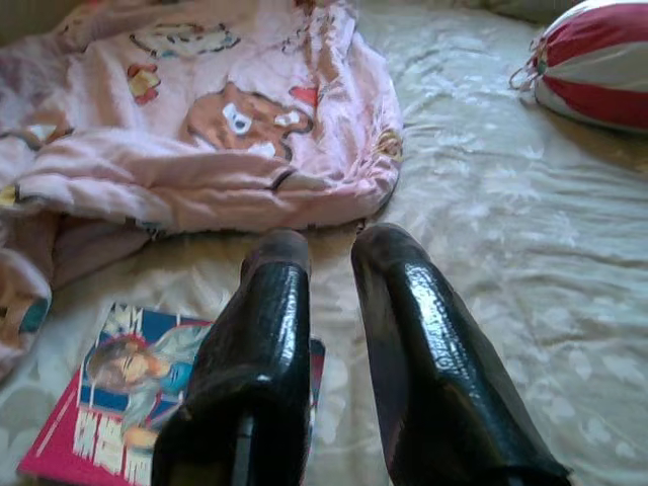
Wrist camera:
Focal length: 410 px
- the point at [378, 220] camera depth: 517 mm.
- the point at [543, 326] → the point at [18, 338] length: 499 mm.
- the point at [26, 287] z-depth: 347 mm.
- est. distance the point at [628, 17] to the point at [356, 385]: 721 mm.
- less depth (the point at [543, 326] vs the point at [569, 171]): The point at [543, 326].
